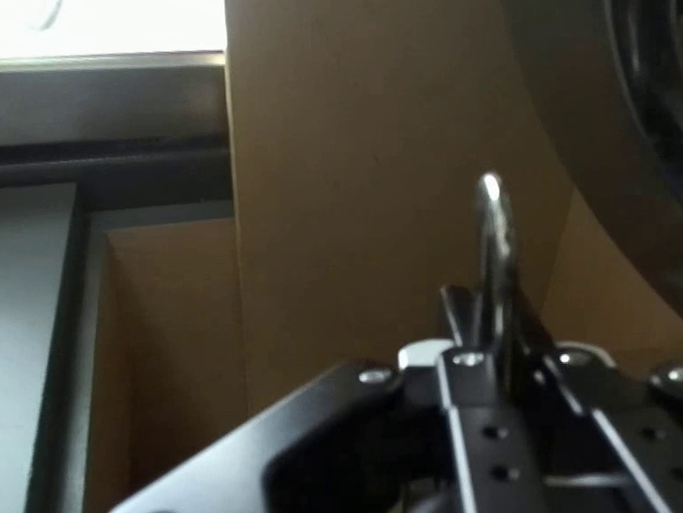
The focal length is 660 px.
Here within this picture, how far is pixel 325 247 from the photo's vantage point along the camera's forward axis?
354 mm

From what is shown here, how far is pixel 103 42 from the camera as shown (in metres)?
0.333

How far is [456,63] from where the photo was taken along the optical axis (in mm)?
314

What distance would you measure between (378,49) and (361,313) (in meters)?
0.154

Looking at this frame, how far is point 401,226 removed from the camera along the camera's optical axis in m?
0.358

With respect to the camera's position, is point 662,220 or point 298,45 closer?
point 662,220

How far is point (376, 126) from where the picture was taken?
0.322 meters

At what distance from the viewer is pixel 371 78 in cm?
30.7

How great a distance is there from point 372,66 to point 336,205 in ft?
0.241

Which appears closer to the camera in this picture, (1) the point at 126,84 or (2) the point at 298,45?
(2) the point at 298,45

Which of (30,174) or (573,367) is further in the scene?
(30,174)

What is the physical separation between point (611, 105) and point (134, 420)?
0.330 m

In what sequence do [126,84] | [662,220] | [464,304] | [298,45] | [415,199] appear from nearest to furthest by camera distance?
[464,304] < [662,220] < [298,45] < [126,84] < [415,199]

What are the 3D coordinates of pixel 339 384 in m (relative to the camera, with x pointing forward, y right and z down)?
(0.117, 0.000, 0.023)

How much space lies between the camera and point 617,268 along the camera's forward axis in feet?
1.144

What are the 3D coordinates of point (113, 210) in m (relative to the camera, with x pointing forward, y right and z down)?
(0.350, -0.120, -0.024)

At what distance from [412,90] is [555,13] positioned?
0.422 ft

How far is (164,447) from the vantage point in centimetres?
42.5

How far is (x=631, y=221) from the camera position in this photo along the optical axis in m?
0.207

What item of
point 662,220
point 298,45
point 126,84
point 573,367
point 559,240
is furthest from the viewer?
point 559,240

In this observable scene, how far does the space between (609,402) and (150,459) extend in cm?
37.3

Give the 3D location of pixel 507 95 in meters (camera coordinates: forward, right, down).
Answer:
(0.330, 0.084, -0.081)

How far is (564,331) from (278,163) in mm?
209
